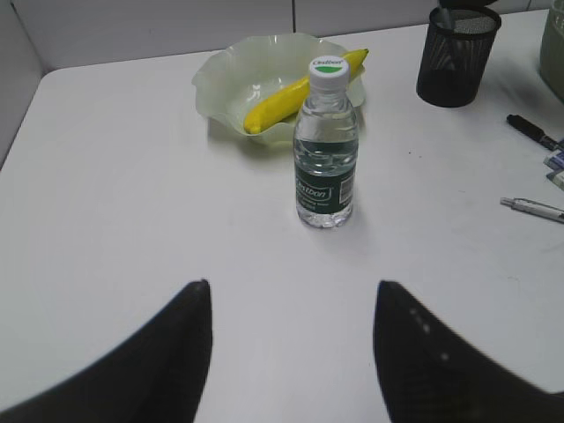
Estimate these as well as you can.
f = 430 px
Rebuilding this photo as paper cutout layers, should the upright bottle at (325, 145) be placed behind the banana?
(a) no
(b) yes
(a)
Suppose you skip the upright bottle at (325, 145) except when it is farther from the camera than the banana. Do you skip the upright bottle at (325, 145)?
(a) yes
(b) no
(a)
